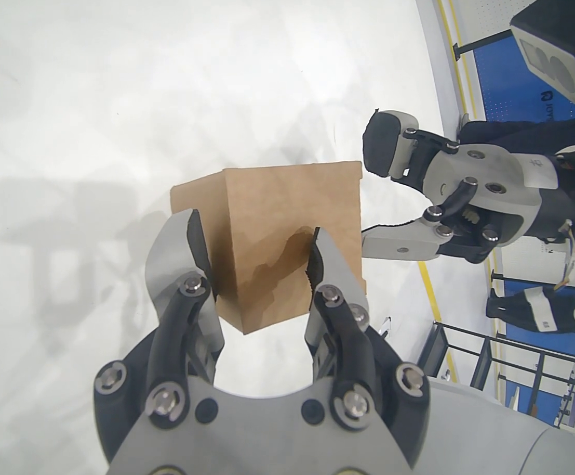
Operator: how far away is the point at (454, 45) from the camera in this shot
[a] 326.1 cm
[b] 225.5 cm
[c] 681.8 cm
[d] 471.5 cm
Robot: b
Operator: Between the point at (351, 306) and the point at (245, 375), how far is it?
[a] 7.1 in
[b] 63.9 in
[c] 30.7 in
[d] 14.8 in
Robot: a
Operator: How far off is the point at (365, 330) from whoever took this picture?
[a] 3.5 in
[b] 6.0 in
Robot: a
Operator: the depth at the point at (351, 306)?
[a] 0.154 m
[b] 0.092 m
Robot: b
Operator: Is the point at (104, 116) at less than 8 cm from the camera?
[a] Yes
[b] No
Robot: b
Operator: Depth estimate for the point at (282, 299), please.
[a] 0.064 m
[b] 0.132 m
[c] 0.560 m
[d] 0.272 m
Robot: b
